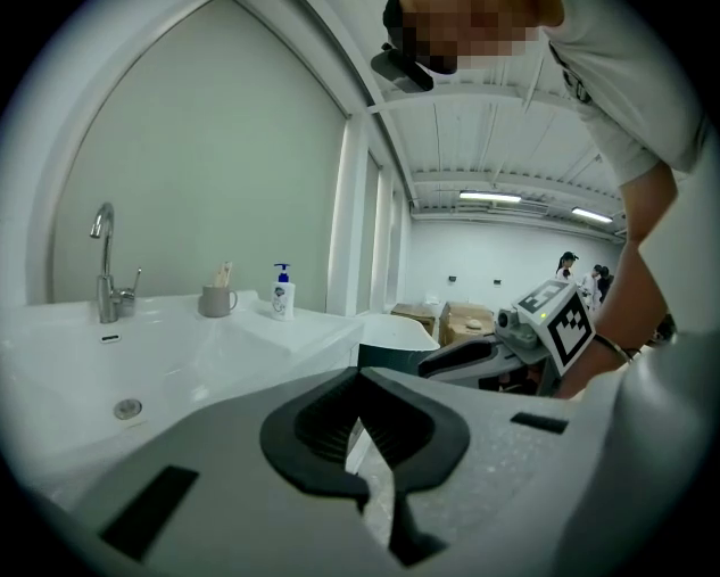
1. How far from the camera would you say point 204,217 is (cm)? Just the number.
51.5
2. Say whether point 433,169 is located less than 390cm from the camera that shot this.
Yes
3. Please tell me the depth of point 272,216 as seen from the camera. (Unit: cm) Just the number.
85.1
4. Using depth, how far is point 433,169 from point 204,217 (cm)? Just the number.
345.4
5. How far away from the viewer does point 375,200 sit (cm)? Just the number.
231.9
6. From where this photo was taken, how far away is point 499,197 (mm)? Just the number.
2407
